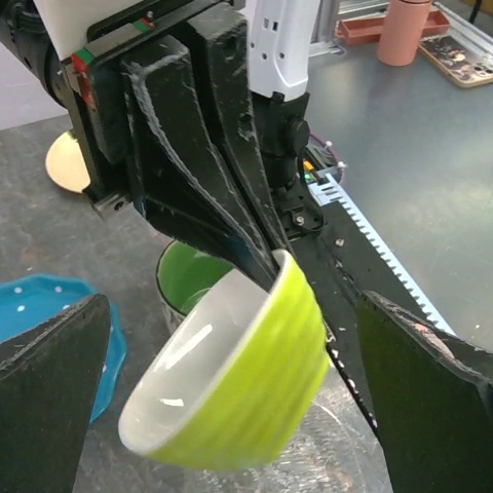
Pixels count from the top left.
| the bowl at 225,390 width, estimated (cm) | 8.1 |
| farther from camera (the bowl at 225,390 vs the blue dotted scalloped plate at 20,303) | blue dotted scalloped plate |
